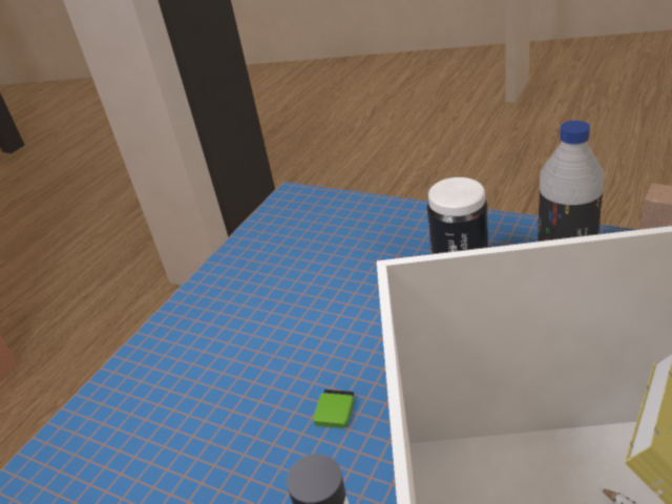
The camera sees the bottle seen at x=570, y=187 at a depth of 719 millimeters.
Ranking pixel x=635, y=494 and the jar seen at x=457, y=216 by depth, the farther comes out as the jar seen at x=457, y=216.
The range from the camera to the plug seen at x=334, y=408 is 684 millimeters.
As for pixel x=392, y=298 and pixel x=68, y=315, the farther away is pixel x=68, y=315.
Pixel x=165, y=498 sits 638 millimeters from the camera.
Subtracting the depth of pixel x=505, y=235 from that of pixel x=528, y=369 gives -306 millimeters.
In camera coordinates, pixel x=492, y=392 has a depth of 601 millimeters.
